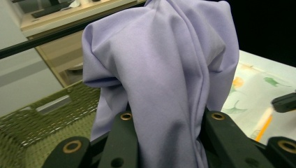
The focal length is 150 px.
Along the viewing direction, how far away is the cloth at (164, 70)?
6.8 cm.
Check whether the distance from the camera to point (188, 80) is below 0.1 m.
Yes.
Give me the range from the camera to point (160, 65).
6.9 cm.
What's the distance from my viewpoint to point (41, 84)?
127.2 cm.
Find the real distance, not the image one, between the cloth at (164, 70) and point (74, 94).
39.6 cm.
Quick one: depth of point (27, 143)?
40.1 cm.
